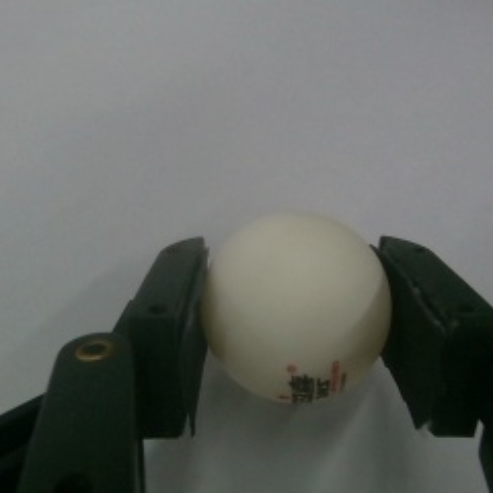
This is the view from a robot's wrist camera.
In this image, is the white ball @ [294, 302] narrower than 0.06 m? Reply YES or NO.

YES.

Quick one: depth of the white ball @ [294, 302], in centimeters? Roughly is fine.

7 cm.

